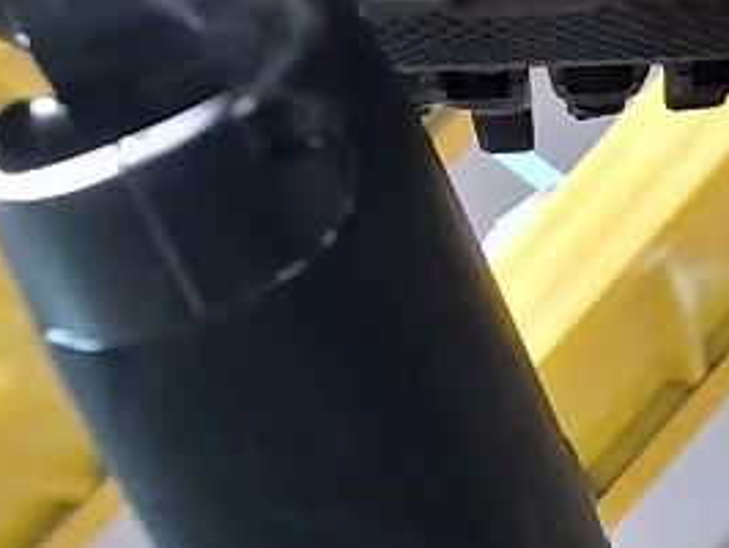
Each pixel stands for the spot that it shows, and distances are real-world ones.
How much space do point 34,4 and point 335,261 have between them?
0.03 meters

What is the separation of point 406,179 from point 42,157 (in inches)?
0.98

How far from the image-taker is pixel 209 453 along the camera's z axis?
0.06m

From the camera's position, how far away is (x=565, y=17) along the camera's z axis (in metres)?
0.06

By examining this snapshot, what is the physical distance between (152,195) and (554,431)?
3.9 centimetres

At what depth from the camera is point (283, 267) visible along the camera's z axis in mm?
56

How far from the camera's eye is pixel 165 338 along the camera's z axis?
58 mm

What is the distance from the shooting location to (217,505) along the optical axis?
63 millimetres

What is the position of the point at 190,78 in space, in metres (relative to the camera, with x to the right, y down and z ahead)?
(-0.011, -0.013, 0.059)

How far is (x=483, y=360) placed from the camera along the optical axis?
64 millimetres

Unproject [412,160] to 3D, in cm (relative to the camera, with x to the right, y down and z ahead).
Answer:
(0.4, -0.8, 6.0)

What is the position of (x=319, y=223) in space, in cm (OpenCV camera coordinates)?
(-0.3, -0.3, 5.6)

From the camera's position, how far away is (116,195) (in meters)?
0.06

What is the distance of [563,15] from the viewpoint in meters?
0.06

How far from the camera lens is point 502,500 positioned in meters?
0.07

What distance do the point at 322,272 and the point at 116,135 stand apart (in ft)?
0.06

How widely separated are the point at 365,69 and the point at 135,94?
0.02 metres
